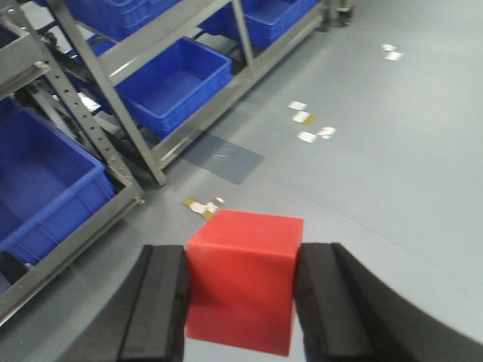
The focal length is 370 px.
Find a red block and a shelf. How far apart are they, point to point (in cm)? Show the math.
Red block: pixel (242, 279), depth ≈ 10.8 cm
Shelf: pixel (151, 42), depth ≈ 114.7 cm
Difference across the image ≈ 50.0 cm
Depth difference = 114.7 - 10.8 = 103.9 cm
Distance = √(difference across the image² + depth difference²) = √(50.0² + 103.9²) = 115.3 cm
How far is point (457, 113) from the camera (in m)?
1.48
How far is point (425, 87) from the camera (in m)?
1.59
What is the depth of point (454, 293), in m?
1.03
